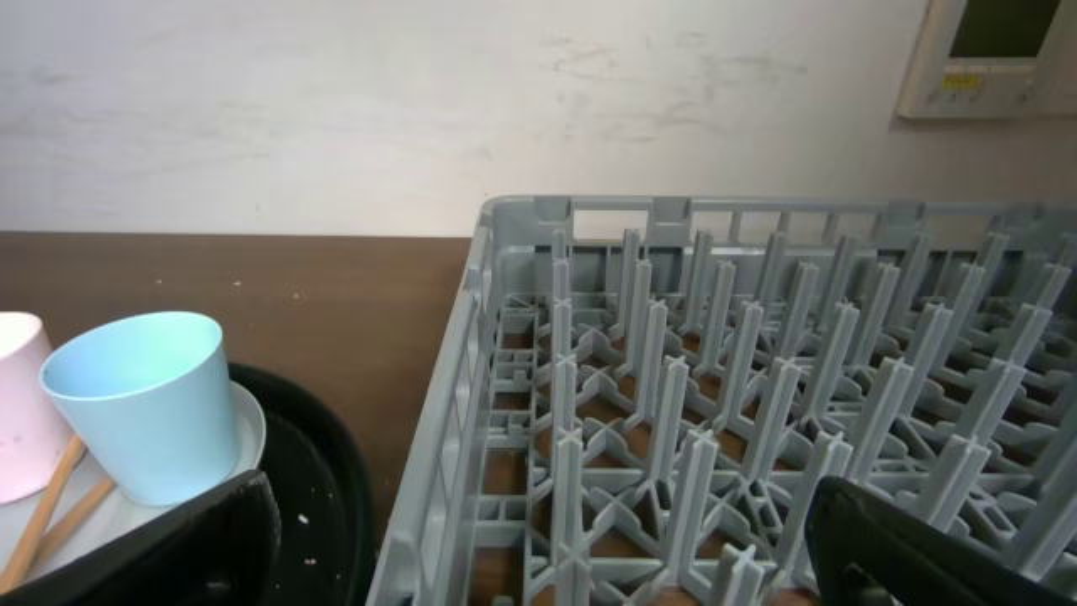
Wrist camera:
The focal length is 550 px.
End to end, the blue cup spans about 102 millimeters.
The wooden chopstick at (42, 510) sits 252 millimeters from the camera.
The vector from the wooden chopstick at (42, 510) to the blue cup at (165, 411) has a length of 70 millimeters.
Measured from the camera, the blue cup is 257 millimeters away.
